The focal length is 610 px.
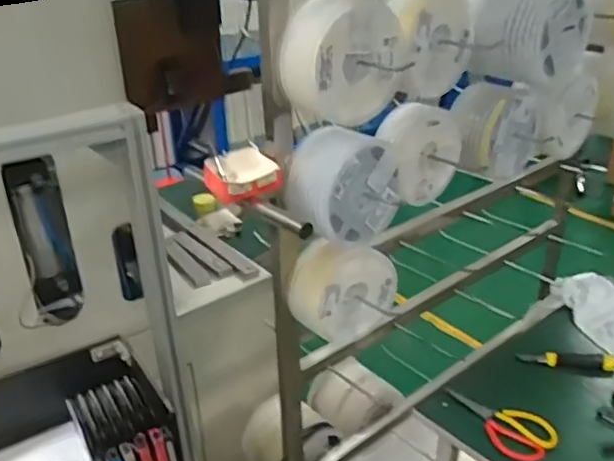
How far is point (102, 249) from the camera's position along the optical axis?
3.889ft

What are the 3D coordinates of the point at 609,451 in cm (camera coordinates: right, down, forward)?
(48.7, 35.6, 99.2)

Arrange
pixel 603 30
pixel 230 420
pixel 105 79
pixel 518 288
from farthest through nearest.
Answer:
pixel 518 288 → pixel 230 420 → pixel 603 30 → pixel 105 79

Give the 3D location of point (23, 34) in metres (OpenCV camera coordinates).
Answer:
(-0.599, -0.414, 1.282)

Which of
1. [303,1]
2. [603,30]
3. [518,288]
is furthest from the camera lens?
[518,288]

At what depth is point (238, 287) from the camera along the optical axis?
1507 mm

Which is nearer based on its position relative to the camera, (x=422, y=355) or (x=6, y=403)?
(x=6, y=403)

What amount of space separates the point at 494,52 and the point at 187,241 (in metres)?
0.916

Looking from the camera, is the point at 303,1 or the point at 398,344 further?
the point at 398,344

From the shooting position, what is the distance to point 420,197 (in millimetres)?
1123

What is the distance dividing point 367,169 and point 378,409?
749 mm

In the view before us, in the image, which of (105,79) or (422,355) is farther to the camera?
(422,355)

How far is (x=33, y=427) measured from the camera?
1042mm

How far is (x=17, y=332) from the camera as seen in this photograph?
111.9 centimetres

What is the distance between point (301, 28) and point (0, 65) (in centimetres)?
78.4

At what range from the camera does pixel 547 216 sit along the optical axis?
71.65 inches

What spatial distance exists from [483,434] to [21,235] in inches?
34.89

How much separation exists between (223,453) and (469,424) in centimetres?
77.8

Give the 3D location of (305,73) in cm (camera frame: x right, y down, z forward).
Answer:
(-0.2, -22.2, 86.6)

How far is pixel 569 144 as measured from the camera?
137.9 centimetres

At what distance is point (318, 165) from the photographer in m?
0.920

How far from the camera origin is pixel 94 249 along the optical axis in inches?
46.33

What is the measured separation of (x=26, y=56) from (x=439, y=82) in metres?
0.873
